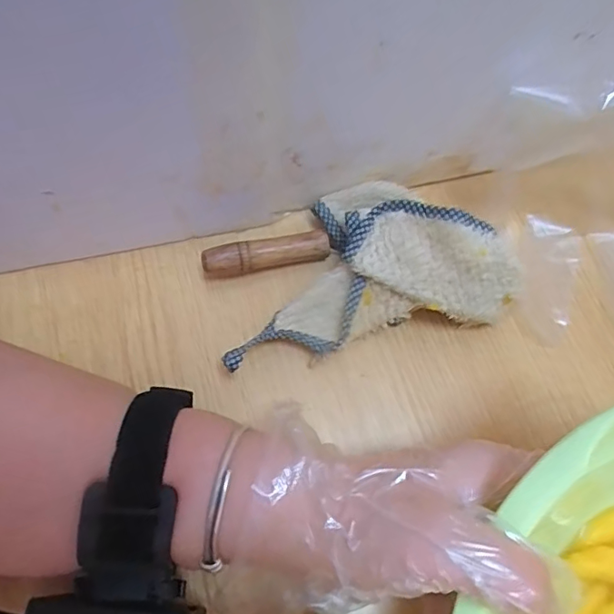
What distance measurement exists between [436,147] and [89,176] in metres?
0.199

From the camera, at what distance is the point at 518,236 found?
331mm

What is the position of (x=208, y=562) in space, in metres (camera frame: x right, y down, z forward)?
(-0.040, 0.105, 0.212)

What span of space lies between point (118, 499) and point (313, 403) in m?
0.116

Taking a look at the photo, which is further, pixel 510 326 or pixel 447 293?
pixel 510 326

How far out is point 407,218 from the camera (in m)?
0.283

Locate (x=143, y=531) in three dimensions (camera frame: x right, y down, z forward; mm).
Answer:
(-64, 87, 201)

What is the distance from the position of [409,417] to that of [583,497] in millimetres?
89

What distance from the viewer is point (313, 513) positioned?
0.197 metres

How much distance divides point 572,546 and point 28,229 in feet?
1.048

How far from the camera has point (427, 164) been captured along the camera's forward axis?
0.323 metres

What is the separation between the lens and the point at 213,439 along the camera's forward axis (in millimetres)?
221

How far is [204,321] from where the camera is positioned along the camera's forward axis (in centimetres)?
30.3

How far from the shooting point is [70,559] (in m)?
0.210

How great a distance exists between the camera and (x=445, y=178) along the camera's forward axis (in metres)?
0.340

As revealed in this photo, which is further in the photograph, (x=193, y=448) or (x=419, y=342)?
(x=419, y=342)

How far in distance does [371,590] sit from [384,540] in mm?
20

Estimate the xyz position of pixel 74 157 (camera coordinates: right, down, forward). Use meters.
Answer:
(-0.118, -0.076, 0.263)

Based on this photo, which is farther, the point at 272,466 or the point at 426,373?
the point at 426,373

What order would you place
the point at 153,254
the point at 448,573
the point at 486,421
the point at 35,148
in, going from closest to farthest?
the point at 448,573, the point at 35,148, the point at 486,421, the point at 153,254

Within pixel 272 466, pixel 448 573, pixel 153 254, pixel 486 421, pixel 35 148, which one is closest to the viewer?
pixel 448 573

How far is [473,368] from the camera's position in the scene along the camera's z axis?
0.298 meters

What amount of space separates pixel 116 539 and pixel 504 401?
0.209m
